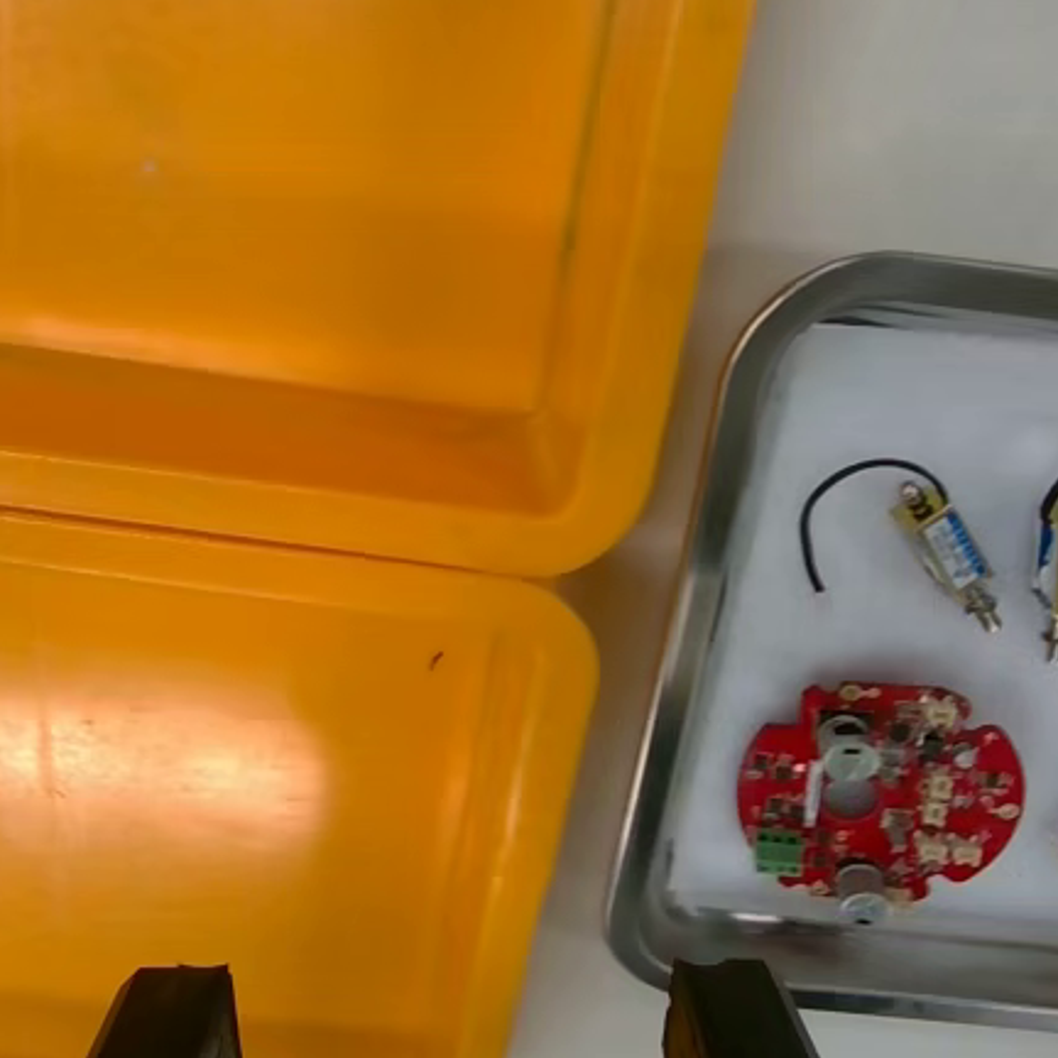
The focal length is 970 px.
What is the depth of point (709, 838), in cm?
34.3
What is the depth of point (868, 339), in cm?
26.9
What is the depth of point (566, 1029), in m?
0.39
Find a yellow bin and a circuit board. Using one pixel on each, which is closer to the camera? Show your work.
Yellow bin: at (397, 167), depth ≈ 25.5 cm
Circuit board: at (887, 794), depth ≈ 32.0 cm
Compare the depths: 25.5 < 32.0
Closer: yellow bin
